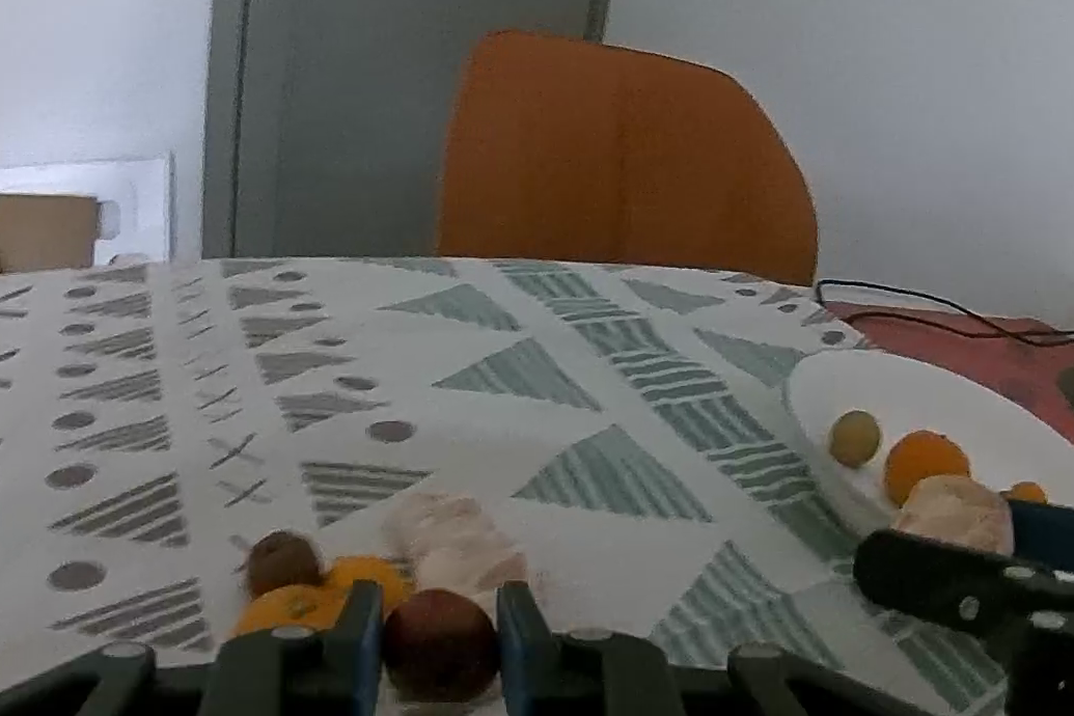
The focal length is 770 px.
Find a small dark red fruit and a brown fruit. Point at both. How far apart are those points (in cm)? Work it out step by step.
Small dark red fruit: at (440, 643), depth ≈ 12.8 cm
Brown fruit: at (279, 560), depth ≈ 22.4 cm
Gap across the image ≈ 4.9 cm
Depth gap = 22.4 - 12.8 = 9.6 cm
Straight-line distance = √(gap across the image² + depth gap²) = √(4.9² + 9.6²) = 10.8 cm
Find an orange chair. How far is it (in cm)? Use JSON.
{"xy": [625, 156], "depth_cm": 81.0}
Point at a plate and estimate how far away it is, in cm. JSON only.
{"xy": [1003, 431], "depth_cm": 35.0}
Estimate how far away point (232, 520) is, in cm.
26.1
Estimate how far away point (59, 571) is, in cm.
22.5
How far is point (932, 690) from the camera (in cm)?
22.3
